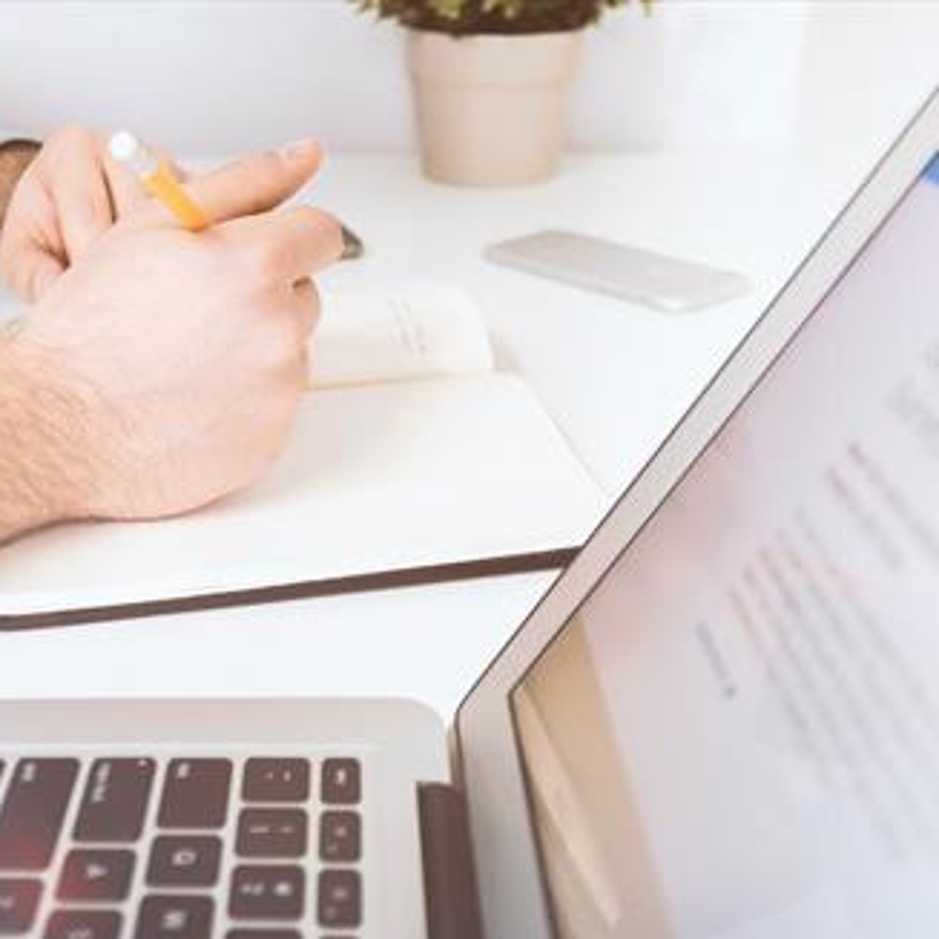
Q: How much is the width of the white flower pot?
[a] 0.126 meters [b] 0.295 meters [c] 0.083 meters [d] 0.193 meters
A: [c]
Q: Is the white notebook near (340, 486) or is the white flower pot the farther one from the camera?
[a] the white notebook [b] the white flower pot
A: [b]
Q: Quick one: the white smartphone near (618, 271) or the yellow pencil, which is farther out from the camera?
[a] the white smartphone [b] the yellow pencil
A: [a]
